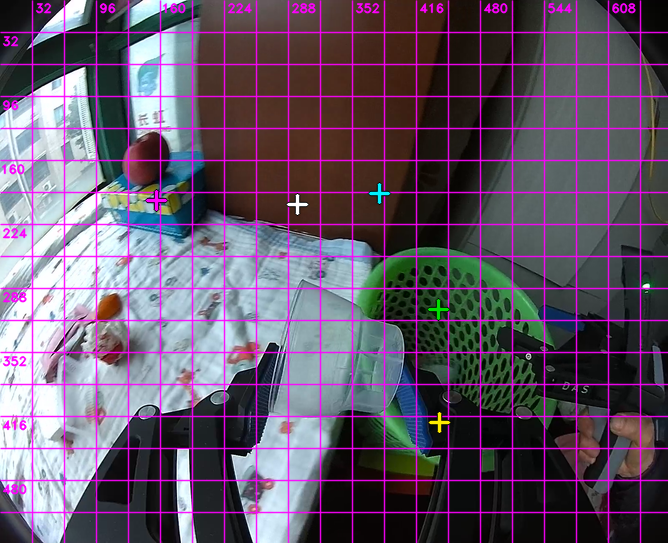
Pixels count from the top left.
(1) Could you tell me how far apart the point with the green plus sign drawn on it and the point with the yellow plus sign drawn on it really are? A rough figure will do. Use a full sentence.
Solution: The point with the yellow plus sign drawn on it lies at a distance from the point with the green plus sign drawn on it of about 33 centimetres.
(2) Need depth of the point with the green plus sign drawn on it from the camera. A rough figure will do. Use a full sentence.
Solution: The estimated depth of the point with the green plus sign drawn on it from the camera is 38 centimetres.
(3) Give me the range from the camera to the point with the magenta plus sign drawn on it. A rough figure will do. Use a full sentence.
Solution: The point with the magenta plus sign drawn on it has a depth from the camera of 30 centimetres.
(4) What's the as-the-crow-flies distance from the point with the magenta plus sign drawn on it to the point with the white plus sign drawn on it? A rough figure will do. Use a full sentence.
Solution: The distance from the point with the magenta plus sign drawn on it to the point with the white plus sign drawn on it is 22 centimetres.
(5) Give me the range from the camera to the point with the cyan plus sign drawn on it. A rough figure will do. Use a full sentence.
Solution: The z-distance from the camera to the point with the cyan plus sign drawn on it is 31 centimetres.
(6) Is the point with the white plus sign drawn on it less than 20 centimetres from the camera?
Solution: No.
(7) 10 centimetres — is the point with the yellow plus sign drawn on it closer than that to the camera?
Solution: Yes.
